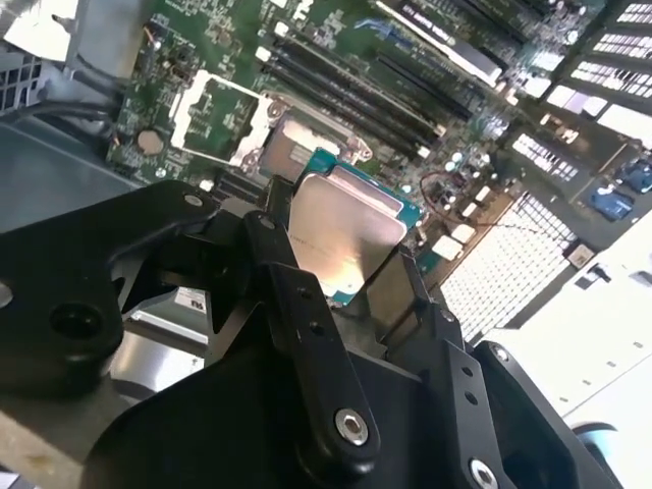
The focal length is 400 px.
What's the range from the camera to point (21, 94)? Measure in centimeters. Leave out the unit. 30.4
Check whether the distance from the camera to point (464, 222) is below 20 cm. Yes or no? no
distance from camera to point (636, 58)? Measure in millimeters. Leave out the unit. 250
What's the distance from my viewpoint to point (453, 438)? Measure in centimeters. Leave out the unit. 7.0
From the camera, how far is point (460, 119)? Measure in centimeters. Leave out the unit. 32.7
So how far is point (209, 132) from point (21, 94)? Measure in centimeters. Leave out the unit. 14.1
